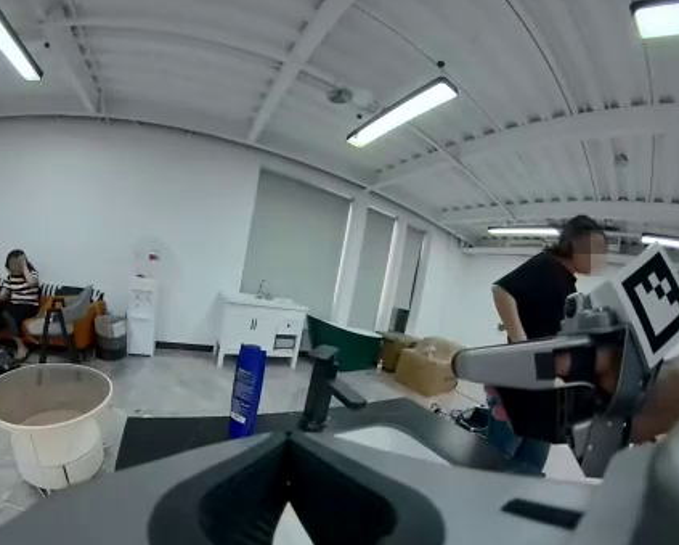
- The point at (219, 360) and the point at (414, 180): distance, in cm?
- approx 349.9 cm
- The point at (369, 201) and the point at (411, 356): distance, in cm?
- approx 237.0 cm
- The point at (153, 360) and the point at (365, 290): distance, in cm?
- approx 314.3 cm
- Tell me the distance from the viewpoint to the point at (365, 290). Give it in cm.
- Roughly 396.6 cm from the viewpoint.
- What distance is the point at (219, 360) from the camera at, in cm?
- It's about 219.2 cm away.
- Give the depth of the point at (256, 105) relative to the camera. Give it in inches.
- Somewhere near 86.9 in.
